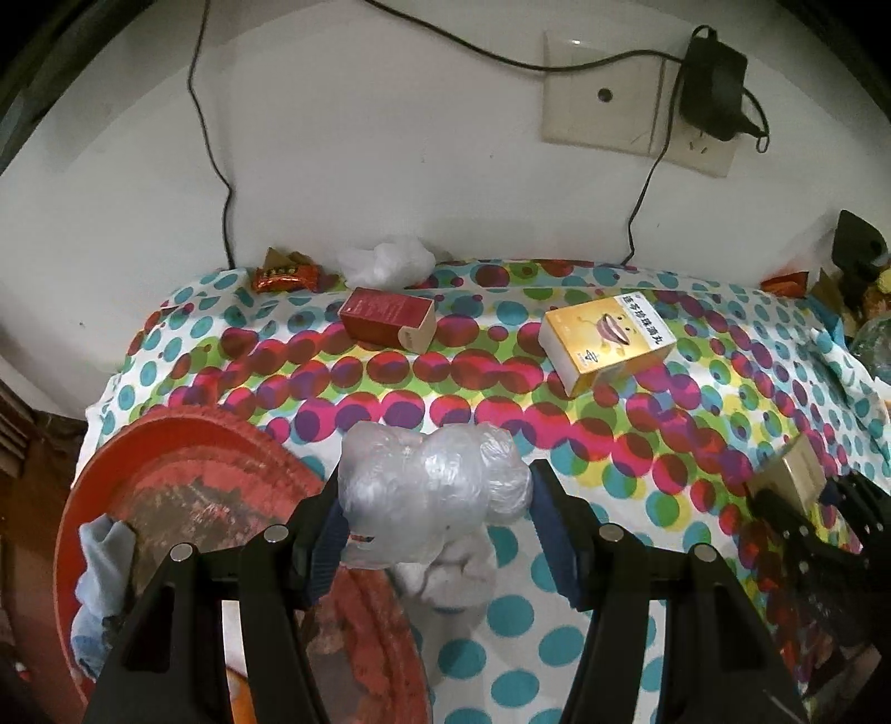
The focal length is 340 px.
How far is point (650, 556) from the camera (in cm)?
6.1
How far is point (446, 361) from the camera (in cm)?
23.3
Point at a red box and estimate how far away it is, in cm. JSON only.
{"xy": [372, 315], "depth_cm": 22.3}
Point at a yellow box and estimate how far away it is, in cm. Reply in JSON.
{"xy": [601, 340], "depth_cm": 19.8}
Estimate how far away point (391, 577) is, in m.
0.136
